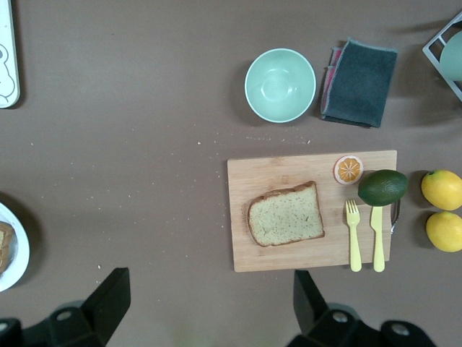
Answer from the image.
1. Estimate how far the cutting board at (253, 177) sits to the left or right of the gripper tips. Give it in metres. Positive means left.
-0.053
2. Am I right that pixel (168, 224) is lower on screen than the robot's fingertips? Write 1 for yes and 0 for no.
0
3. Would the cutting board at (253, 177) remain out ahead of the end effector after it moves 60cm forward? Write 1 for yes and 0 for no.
0
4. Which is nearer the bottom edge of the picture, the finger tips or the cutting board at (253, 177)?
the finger tips
